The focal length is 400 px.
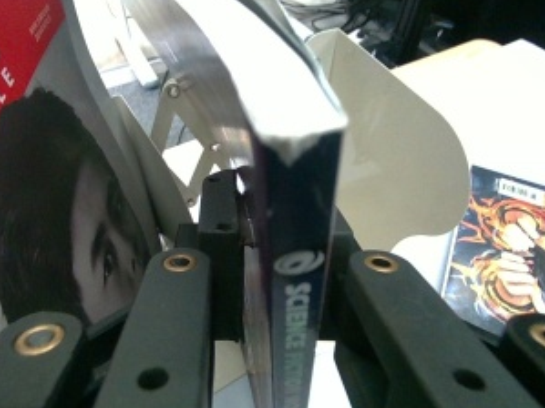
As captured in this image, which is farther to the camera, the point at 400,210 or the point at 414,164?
the point at 400,210

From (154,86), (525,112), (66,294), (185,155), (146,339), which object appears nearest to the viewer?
(146,339)

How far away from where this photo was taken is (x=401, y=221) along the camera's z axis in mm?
259

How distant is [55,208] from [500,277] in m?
0.311

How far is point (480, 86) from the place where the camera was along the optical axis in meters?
0.525

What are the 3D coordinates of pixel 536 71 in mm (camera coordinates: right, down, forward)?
(340, -171, 549)

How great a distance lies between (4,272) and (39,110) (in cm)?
6.7

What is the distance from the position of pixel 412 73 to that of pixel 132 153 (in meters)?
0.435

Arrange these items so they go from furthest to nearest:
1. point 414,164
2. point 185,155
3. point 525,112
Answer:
point 525,112 > point 185,155 > point 414,164

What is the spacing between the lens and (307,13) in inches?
79.77

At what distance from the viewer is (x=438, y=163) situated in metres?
0.215

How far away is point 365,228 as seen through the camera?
0.998ft

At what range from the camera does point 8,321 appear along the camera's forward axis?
11.0 cm

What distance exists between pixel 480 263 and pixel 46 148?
0.312m

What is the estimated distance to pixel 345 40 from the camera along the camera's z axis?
0.252 meters

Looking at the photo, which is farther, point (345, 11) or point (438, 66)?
point (345, 11)

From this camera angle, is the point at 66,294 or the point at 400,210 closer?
the point at 66,294

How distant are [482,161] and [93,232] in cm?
40.1

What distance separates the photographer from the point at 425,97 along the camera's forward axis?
0.507 m

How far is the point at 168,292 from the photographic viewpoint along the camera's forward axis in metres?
0.066

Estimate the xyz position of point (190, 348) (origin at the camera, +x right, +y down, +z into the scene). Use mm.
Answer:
(-11, 20, 54)

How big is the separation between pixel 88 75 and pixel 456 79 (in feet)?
1.580

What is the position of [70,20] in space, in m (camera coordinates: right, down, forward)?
(-0.098, -0.089, 0.182)
